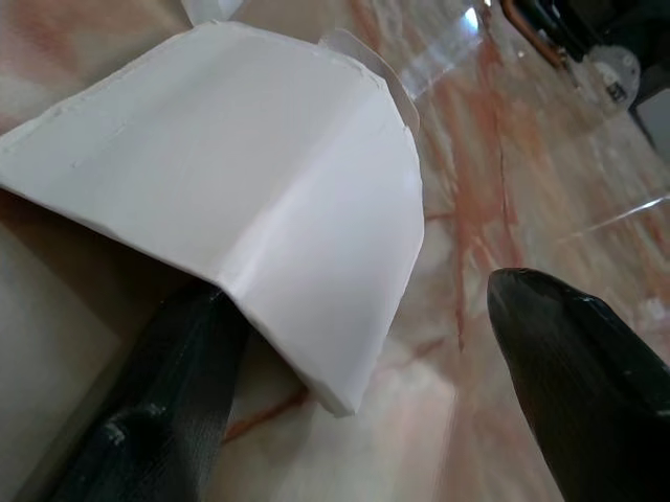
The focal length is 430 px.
Q1. Which of point 484,151 and point 331,462 is the camera farther from? Format: JSON
A1. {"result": "point 484,151"}

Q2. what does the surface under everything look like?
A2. it's a glossy, marble-patterned surface in cream and pink with reddish-brown veins.

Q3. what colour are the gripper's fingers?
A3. the gripper's fingers are black.

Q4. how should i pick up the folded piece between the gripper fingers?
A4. grip it gently by its edges and don't squeeze hard, since it looks thin and could crumple.

Q5. How much farther from the viewer is point 554,38 than the bent white card near 263,199? [meters] Round it. Format: JSON
A5. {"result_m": 0.39}

